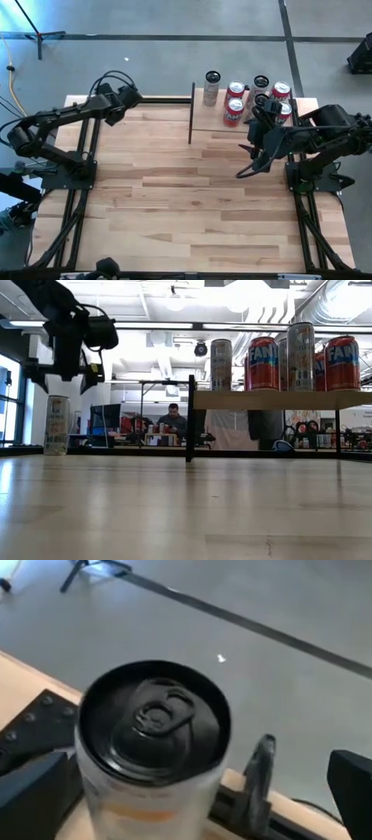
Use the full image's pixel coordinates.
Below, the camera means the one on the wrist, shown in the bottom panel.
State the up/down offset of the pale can at (148, 786) from the gripper's pointing line in the gripper's frame.
Answer: 0.3 inches down
Should the hand be moved left or right to match up with the pale can at (148, 786)?
Answer: left
